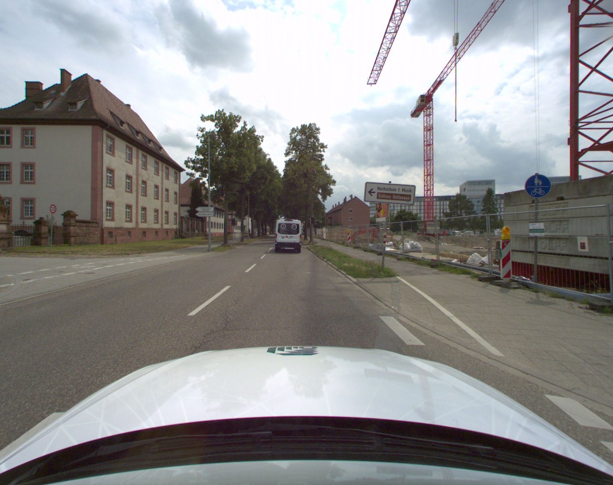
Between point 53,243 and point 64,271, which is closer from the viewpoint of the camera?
point 64,271

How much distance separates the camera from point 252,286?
870cm

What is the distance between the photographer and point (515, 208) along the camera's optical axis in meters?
11.3

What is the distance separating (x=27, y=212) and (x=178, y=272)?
2818 centimetres

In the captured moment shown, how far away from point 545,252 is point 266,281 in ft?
29.1

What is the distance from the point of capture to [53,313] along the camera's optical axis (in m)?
5.65

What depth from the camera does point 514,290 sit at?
8.19m

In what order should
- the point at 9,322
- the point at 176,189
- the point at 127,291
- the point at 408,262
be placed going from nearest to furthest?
the point at 9,322 < the point at 127,291 < the point at 408,262 < the point at 176,189

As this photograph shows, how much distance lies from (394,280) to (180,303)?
6.49 m

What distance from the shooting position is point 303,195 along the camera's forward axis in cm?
3639

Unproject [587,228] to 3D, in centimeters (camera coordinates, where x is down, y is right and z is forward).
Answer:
(-38, 747, 870)

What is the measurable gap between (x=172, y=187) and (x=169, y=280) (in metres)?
41.8

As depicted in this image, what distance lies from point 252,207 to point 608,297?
48727 mm

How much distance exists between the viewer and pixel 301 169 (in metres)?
35.6

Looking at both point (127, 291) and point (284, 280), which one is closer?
point (127, 291)

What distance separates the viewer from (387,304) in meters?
6.82

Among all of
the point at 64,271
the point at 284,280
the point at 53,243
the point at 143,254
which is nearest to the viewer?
the point at 284,280

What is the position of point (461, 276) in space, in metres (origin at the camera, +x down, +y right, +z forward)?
(1.10, 5.10, 10.58)

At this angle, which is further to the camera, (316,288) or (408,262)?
(408,262)

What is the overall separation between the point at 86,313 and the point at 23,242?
69.6ft

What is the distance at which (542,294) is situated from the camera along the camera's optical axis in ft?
24.9

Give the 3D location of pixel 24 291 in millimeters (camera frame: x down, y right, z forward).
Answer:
(1265, -7363, 7593)

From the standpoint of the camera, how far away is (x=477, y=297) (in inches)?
288
